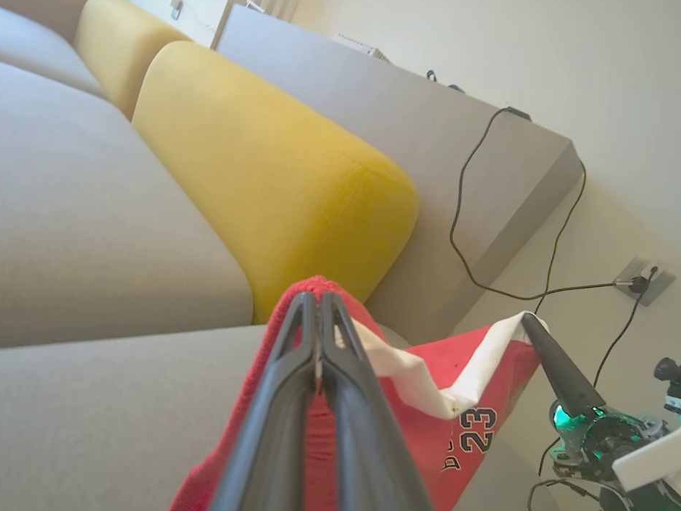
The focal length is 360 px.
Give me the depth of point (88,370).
331 millimeters
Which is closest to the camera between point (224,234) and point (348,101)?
Point (224,234)
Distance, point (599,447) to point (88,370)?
454 millimeters
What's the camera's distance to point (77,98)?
1052 millimeters
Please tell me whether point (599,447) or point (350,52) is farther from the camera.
Point (350,52)
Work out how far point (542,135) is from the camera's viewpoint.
779 millimeters
